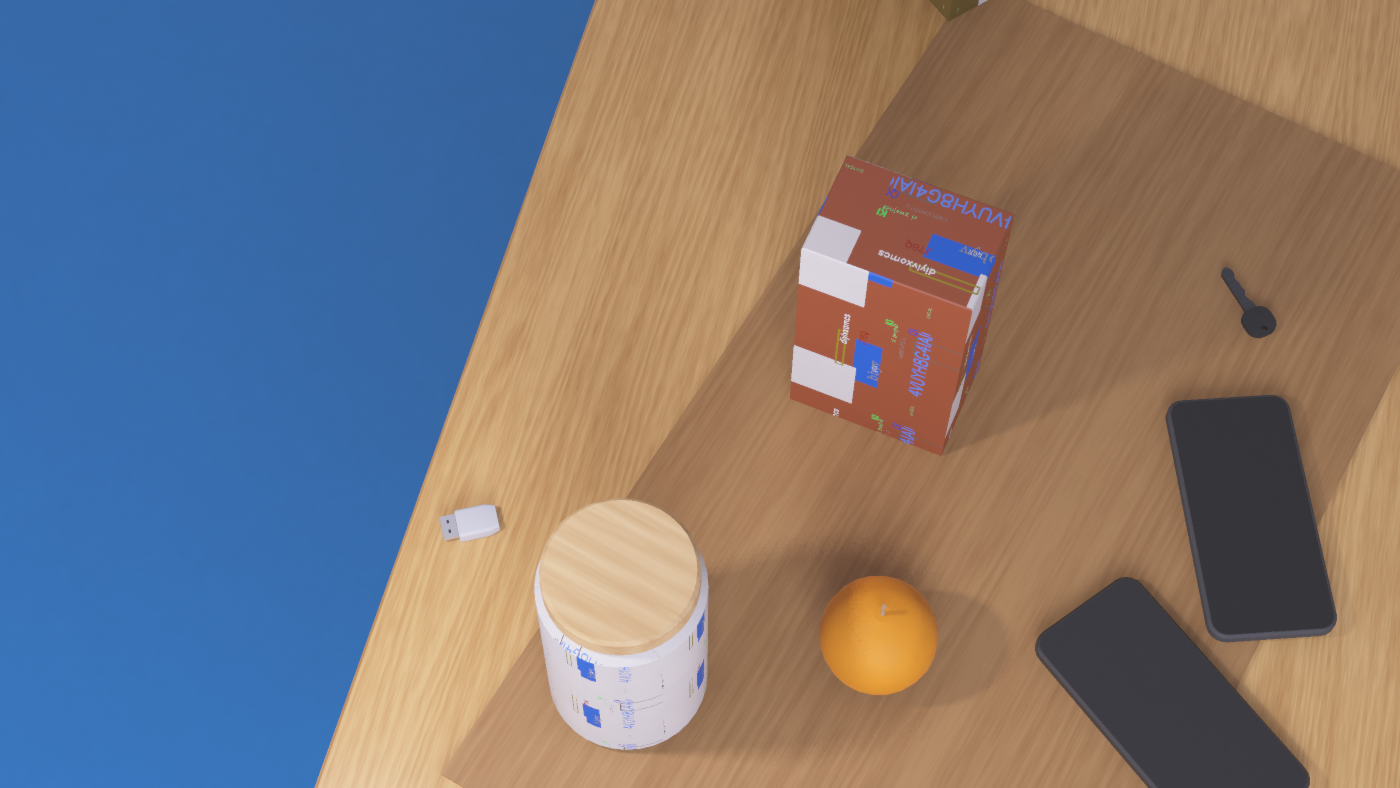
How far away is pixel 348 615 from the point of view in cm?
204.5

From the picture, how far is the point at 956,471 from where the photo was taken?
1.269 meters

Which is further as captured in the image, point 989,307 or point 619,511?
point 989,307

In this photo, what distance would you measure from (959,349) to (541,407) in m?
0.265

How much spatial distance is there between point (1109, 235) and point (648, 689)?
44.0cm

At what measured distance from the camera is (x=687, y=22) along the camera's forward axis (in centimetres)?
142.6

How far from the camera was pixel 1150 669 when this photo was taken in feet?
3.946

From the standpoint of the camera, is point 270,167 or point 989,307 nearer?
point 989,307

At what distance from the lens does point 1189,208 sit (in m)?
1.356

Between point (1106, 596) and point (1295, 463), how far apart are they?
0.142 metres

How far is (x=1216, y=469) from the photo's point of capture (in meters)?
1.261

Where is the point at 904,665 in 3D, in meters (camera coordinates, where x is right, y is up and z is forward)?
(0.108, -0.144, 1.163)

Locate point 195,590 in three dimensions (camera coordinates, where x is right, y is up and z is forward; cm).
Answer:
(-47.2, -18.4, 205.7)

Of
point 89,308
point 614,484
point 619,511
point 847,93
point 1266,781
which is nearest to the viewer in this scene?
point 619,511

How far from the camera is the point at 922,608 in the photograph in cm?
117.4

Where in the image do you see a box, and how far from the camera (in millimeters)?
[895,303], 1153 millimeters

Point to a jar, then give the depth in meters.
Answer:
[624,622], 1.067 meters

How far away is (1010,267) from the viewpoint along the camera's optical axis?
4.381 feet

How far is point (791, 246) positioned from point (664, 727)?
1.080 ft
